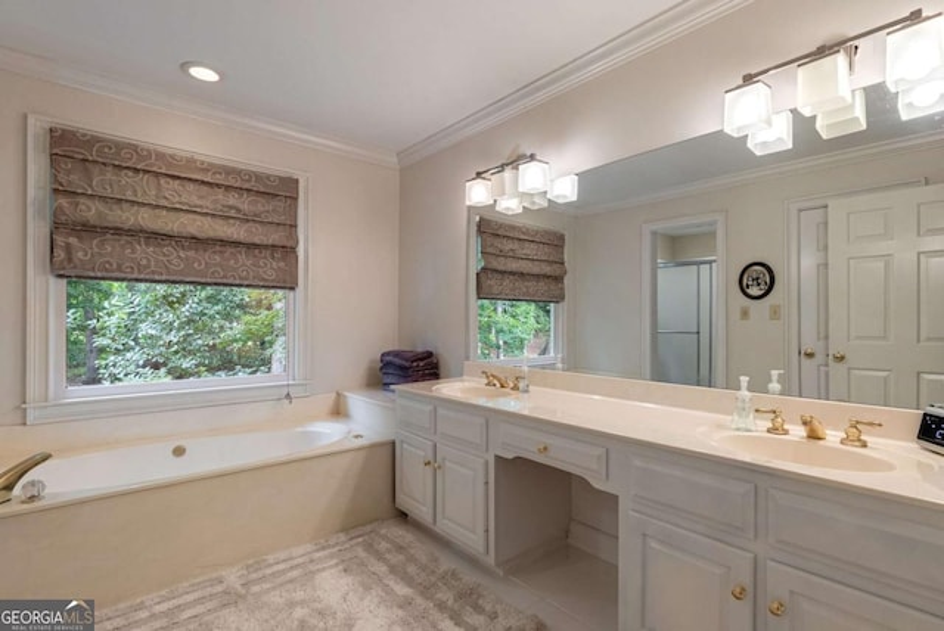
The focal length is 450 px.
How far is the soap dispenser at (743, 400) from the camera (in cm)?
156.7
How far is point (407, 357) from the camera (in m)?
3.156
